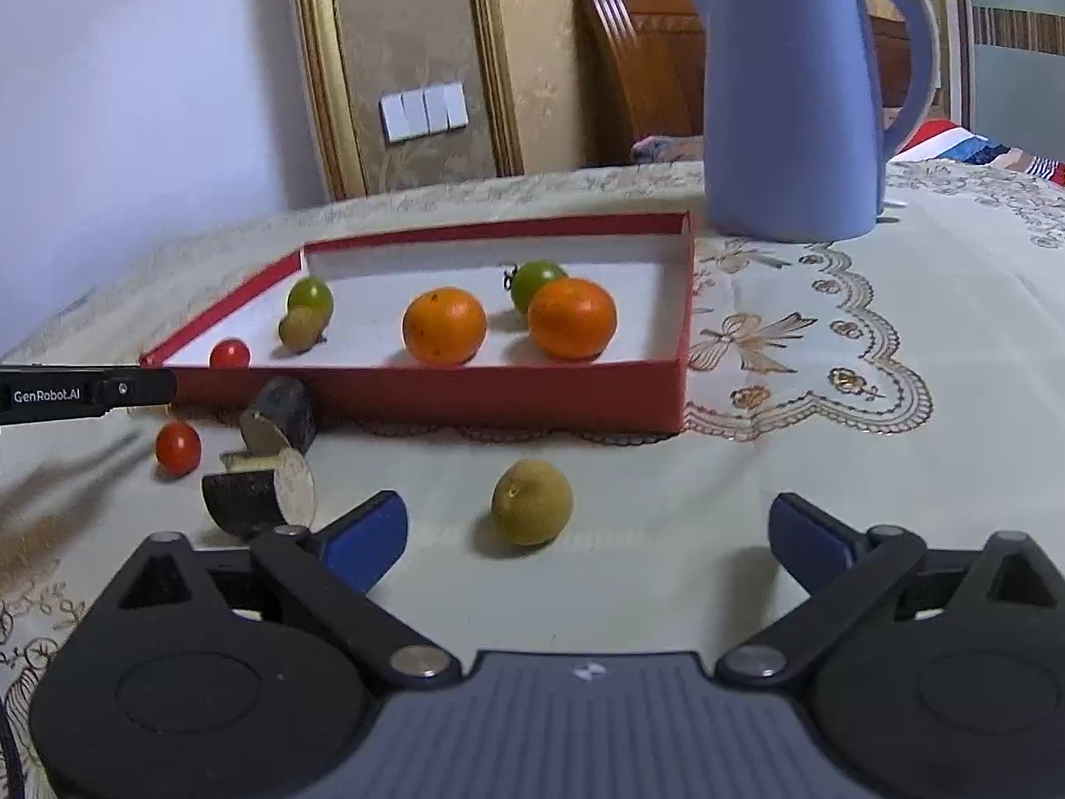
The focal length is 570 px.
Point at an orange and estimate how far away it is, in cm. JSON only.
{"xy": [443, 323], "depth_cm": 27.1}
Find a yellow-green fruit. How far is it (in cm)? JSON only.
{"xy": [533, 500], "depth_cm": 17.5}
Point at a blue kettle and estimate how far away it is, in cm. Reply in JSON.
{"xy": [797, 150], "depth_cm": 37.7}
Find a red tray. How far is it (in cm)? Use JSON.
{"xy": [363, 374], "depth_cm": 23.3}
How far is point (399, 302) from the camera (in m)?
0.374
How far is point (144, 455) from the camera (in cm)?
24.5
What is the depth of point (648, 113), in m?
1.212
